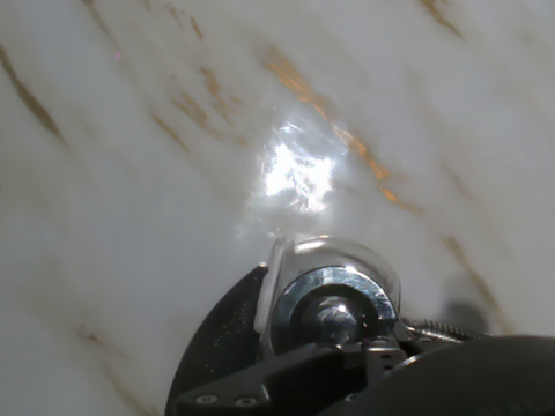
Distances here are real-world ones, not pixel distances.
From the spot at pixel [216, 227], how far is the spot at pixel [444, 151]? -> 14.0 centimeters
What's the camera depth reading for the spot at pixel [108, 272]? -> 30.1 centimeters
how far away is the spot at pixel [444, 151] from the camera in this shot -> 30.3 centimeters
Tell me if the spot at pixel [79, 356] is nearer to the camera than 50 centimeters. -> yes
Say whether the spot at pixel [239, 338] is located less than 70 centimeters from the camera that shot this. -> yes
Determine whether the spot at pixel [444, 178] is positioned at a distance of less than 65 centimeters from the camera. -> yes
